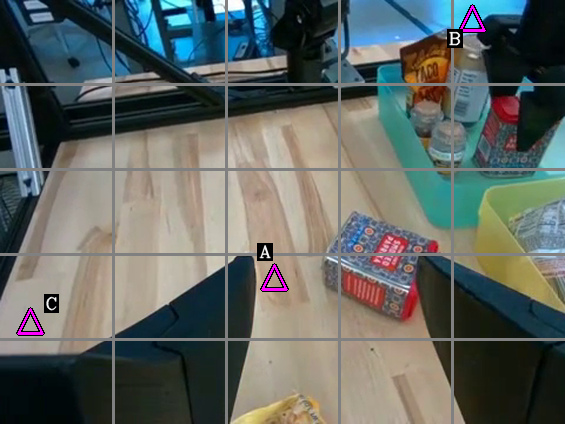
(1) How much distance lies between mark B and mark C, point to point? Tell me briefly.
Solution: Roughly 3594 mm in a straight line.
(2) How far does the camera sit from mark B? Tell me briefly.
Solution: Roughly 2988 mm from the viewpoint.
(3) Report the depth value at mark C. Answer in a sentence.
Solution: I'd estimate 347 mm.
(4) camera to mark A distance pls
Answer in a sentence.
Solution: It's 362 mm away.
